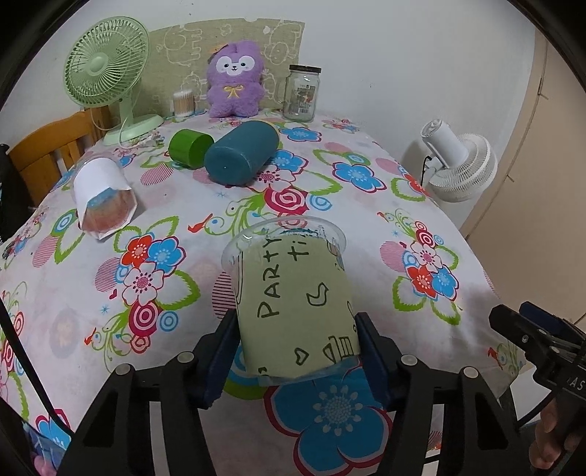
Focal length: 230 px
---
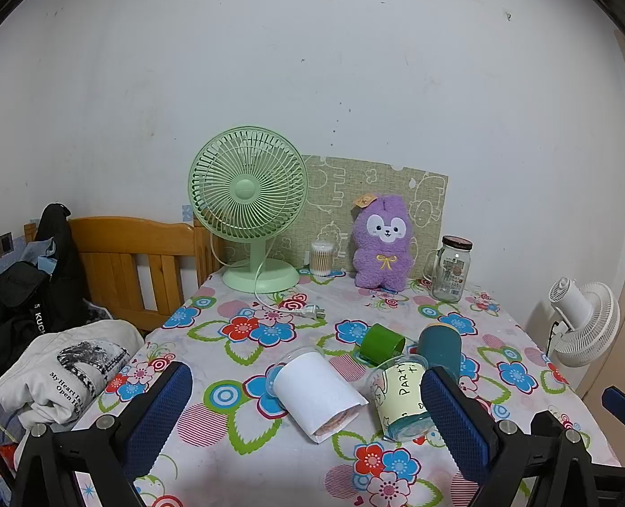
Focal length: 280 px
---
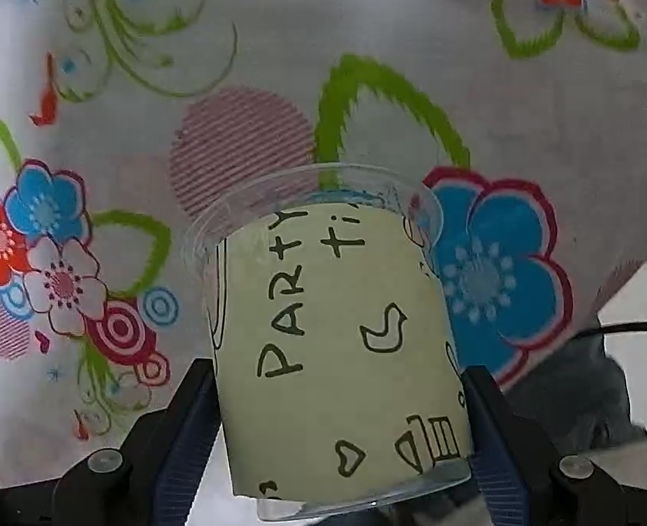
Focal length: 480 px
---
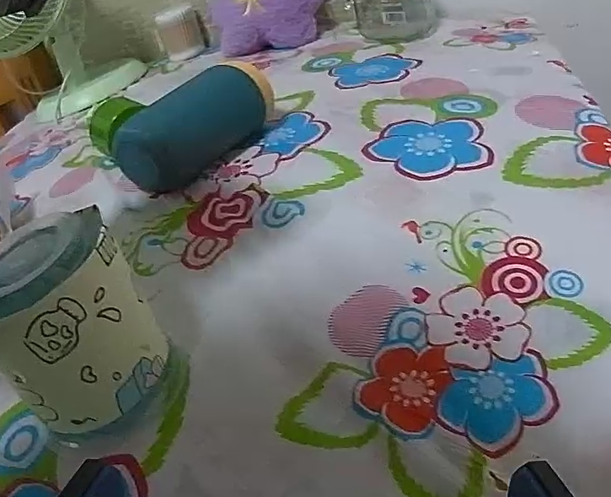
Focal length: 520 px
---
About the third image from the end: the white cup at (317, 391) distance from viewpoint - 23.1 cm
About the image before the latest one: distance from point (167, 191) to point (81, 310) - 6.4 cm
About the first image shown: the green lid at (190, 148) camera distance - 25.5 cm
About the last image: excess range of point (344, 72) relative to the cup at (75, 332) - 30.9 cm
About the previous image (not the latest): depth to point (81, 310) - 18.3 cm
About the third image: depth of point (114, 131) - 17.0 cm
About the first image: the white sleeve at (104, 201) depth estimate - 15.8 cm
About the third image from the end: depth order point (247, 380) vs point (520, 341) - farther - Point (520, 341)
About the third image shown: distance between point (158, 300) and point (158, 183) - 4.7 cm
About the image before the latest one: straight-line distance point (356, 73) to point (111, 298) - 13.3 cm
